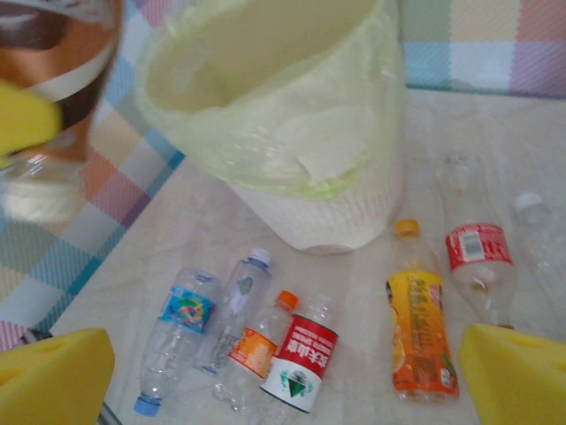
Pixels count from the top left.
**Suppose the white cap at (x=525, y=199) gets bumped rightward in the photo. Does that move it toward the centre?**
no

**After giving the photo a quarter turn to the right, is the gripper below or above the blue cap at (x=146, y=406)?**
below

**Which way should the wrist camera pan, right or left, to push the white cap at (x=525, y=199) out of the image soonest?**
left

